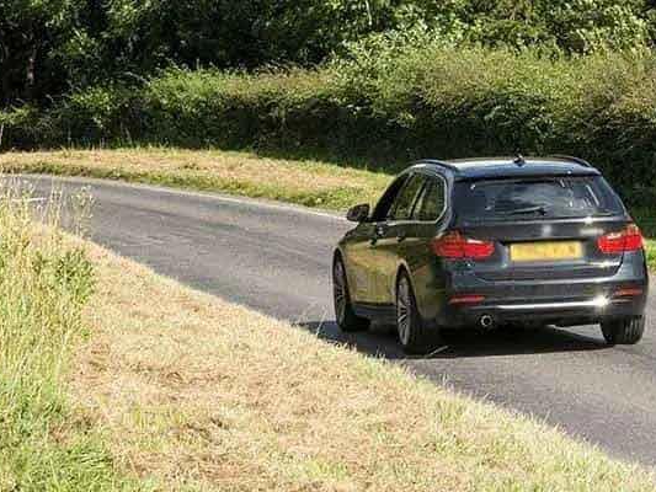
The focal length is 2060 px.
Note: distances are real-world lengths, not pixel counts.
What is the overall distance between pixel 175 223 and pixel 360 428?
19.3 m

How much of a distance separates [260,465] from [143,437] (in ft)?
2.11

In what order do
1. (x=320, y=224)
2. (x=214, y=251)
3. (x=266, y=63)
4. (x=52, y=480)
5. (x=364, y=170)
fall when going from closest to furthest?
1. (x=52, y=480)
2. (x=214, y=251)
3. (x=320, y=224)
4. (x=364, y=170)
5. (x=266, y=63)

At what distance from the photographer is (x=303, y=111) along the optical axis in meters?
44.6

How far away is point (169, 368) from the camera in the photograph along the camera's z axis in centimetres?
1119

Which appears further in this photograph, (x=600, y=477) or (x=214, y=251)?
(x=214, y=251)

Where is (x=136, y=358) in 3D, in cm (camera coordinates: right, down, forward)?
(-106, 62, 1134)

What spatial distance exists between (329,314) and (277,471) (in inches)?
387

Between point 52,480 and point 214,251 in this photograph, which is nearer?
point 52,480

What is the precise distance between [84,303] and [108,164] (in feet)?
106

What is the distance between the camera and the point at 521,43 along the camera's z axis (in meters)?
46.4

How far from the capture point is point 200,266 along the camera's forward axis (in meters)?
22.8

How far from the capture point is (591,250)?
15176 mm

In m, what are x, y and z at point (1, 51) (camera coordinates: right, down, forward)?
(-10.59, -6.37, 66.52)

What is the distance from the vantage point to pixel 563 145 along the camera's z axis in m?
31.6

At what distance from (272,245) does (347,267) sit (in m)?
8.44

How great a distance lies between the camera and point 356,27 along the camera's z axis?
52.4 metres

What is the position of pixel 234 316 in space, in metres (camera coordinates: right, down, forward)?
(-0.69, 0.52, 15.24)

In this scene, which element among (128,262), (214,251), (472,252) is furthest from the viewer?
(214,251)

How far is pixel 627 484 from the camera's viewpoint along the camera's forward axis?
924cm

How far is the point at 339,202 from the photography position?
33.3 metres

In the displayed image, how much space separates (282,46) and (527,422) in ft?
151

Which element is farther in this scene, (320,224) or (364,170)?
(364,170)
